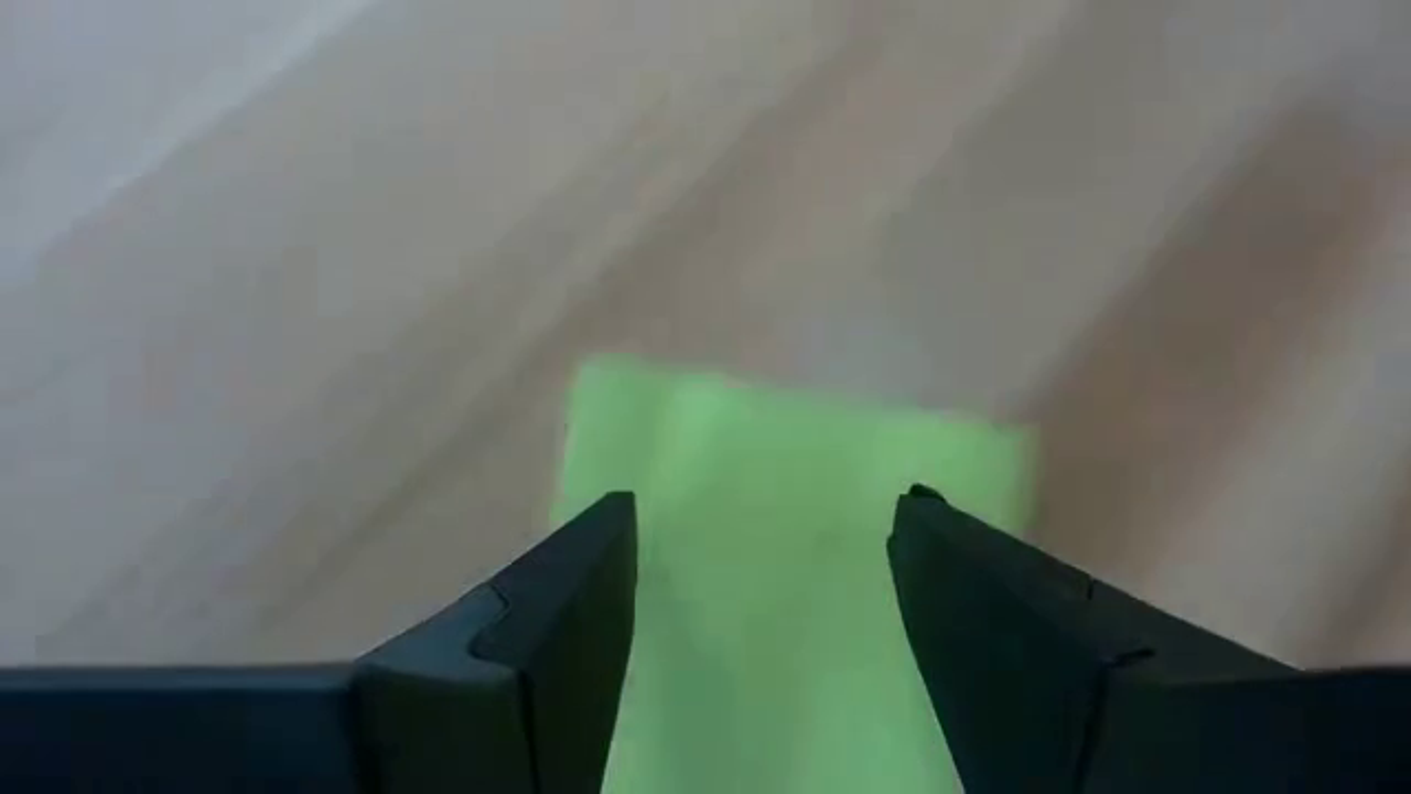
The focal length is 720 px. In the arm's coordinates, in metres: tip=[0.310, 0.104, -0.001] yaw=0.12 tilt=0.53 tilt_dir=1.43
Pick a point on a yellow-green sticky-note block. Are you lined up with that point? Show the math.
Yellow-green sticky-note block: pixel (777, 706)
Where the gripper would land: (768, 527)
Error right in the image ≈ 0.002 m
Error up in the image ≈ -0.028 m
Image right, in the arm's axes = (cos(yaw), sin(yaw)) = (cos(0.12), sin(0.12)) = (0.993, 0.120)
Image up, in the arm's axes = (-sin(yaw), cos(yaw)) = (-0.120, 0.993)
Move = error right × image right + error up × image up = 0.002 × (0.993, 0.120) + (-0.028) × (-0.120, 0.993) = (0.005, -0.028) m
Goal = tip + move = (0.310, 0.104) + (0.005, -0.028) = (0.315, 0.076) m
Length of the move = √(0.005² + (-0.028)²) = 0.028 m
Lined up (within 0.02 m)? 0.028 ≥ 0.02, so no
